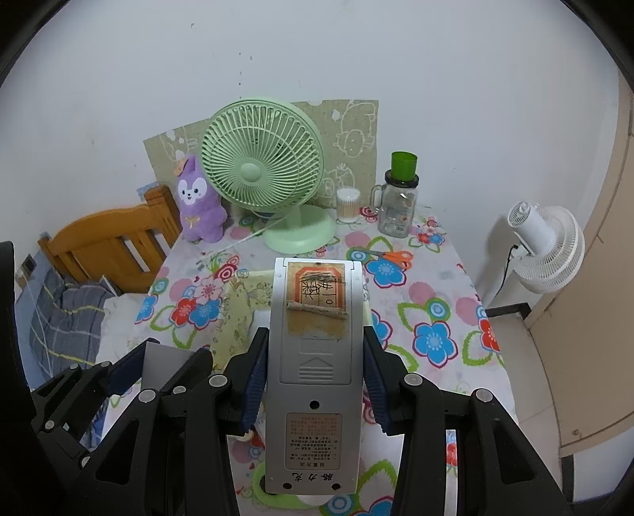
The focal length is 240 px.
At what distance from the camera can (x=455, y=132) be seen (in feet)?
1.519

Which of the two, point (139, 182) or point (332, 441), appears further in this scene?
point (139, 182)

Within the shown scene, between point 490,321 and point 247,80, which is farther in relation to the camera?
point 490,321

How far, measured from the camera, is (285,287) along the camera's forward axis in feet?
0.373

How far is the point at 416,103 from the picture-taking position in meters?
0.425

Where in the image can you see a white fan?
(547,248)

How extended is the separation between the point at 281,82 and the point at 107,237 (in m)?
0.764

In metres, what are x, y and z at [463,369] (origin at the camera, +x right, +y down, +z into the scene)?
(0.231, 0.152, 0.307)

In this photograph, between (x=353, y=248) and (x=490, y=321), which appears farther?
(x=490, y=321)

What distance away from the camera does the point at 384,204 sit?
0.489 metres

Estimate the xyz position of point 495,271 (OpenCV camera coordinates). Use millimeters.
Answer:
(755, -2, 819)

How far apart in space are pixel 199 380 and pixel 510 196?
0.884 metres

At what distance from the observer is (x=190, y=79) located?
36.6 cm

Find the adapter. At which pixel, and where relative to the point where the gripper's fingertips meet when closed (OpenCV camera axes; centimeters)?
(159,365), offset (-9.9, 2.2, -0.7)

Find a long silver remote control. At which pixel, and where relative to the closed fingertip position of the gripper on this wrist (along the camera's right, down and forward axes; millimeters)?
(311, 381), offset (-3, 11, -32)

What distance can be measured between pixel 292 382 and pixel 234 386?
3.0cm

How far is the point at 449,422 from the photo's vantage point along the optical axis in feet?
0.201

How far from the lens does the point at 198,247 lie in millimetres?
569

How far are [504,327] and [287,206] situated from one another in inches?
54.17

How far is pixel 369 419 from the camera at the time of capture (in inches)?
11.08
